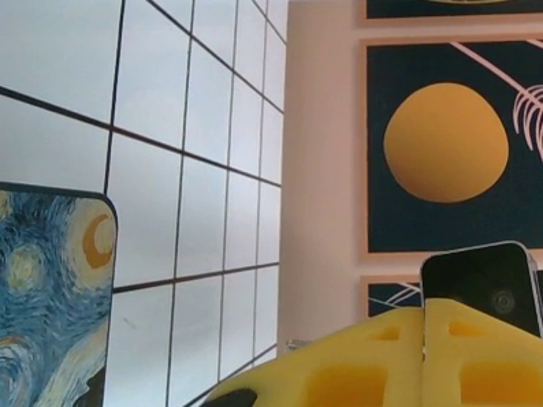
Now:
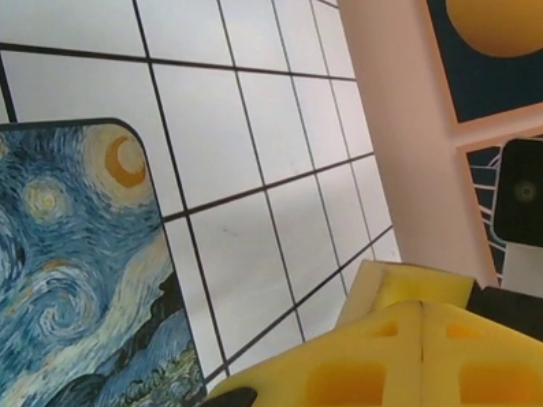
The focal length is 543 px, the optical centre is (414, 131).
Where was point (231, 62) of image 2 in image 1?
[181, 145]
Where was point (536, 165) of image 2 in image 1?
moved
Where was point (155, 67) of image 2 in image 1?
[114, 135]
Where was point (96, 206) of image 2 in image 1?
[62, 283]
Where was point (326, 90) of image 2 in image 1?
[253, 191]
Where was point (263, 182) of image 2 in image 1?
[174, 274]
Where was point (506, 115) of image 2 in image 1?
[416, 255]
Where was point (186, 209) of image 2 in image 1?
hidden
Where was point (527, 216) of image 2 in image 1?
moved
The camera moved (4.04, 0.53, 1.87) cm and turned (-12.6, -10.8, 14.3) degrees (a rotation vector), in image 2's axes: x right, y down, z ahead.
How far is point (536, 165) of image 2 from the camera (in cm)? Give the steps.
Match in image 1: it moved, so can't triangulate
Depth by eye ~ 19.9 cm
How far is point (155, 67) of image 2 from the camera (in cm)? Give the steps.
Match in image 1: (114, 135)
Lens distortion: small
Corrected for the turn = (114, 135) rotated by (12.6, 10.8, -14.3) degrees = (229, 77)
Parallax in x = 229 - 155 = 74 px
Pixels from centre = 229 - 414 = -185 px
Depth = (focal length * move right - pixels from centre * move ahead) / parallax = (543 * 4.04 - (-185) * 1.87) / 74 = (2193.72 - (-345.95)) / 74 = 2539.67 / 74 = 34.3 cm
